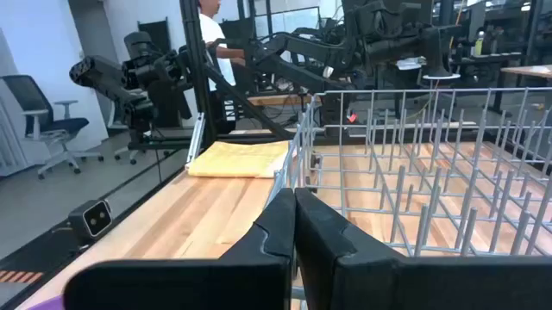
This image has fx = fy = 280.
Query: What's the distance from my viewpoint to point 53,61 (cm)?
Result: 330 centimeters
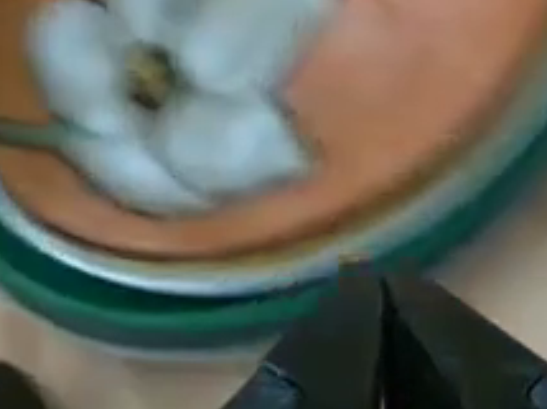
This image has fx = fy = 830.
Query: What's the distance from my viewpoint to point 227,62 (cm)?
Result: 25 centimeters
